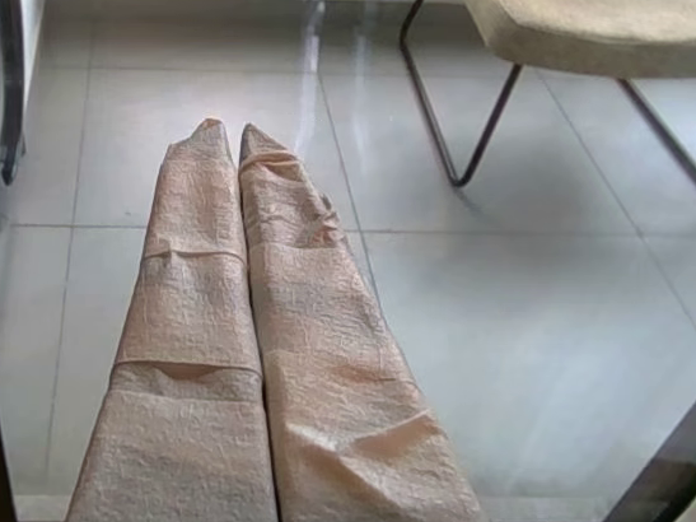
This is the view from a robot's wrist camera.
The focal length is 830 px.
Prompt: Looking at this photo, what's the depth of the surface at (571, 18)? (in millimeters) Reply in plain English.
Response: The distance from the camera to the surface at (571, 18) is 1575 mm.

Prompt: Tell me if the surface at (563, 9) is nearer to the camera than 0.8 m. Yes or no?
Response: no

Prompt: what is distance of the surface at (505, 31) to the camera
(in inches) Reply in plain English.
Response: From where the picture was taken, the surface at (505, 31) is about 61.5 in away.

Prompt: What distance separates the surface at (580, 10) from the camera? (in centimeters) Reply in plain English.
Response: The surface at (580, 10) sits 159.2 cm from the camera.

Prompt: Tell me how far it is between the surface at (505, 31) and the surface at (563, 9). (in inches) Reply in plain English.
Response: The surface at (505, 31) and the surface at (563, 9) sit about 4.6 in from each other.

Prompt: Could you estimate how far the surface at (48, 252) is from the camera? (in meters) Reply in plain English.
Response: The distance between the lens and the surface at (48, 252) is 1.443 m.

